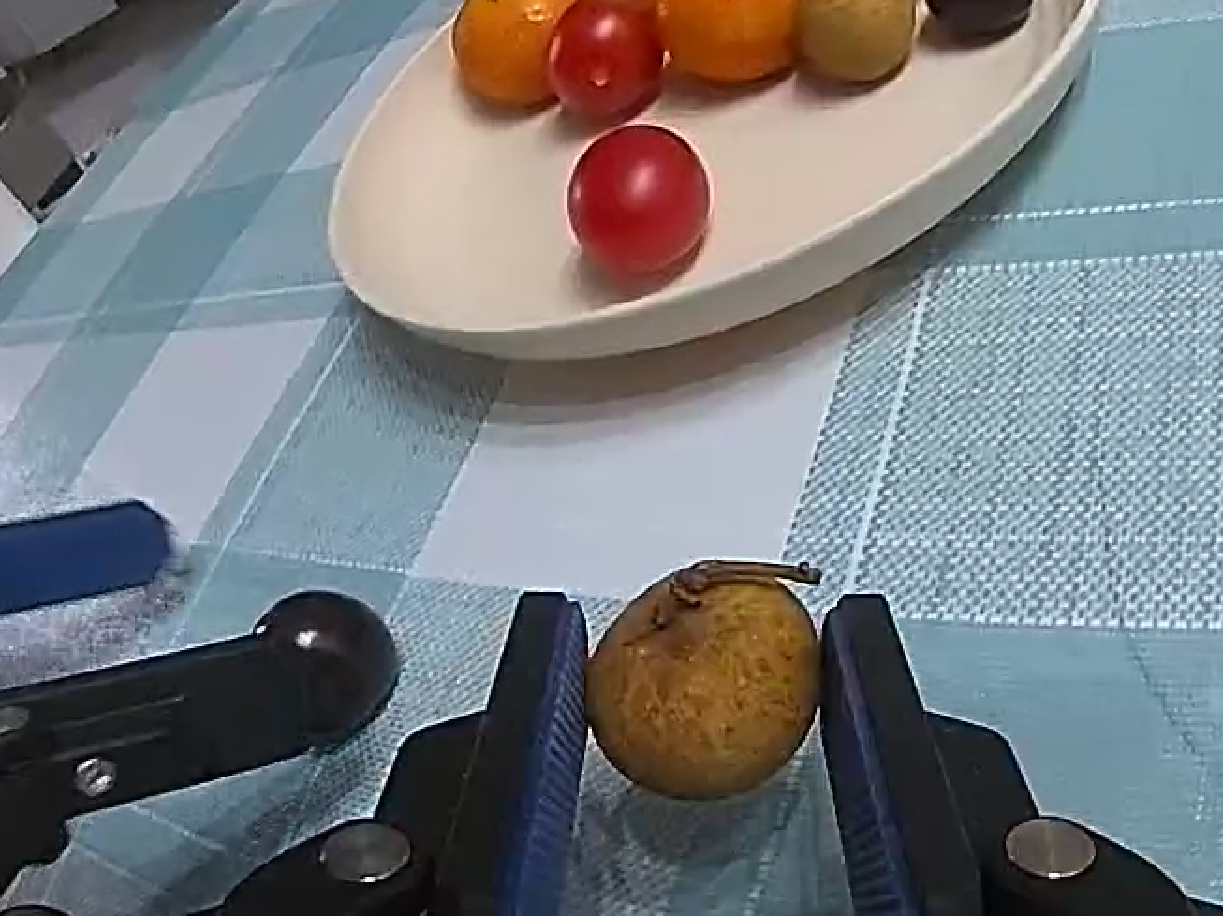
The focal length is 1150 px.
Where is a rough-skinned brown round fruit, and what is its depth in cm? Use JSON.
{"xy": [705, 684], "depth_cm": 11.1}
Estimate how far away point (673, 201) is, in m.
0.22
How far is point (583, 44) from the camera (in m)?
0.27
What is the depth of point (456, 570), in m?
0.21
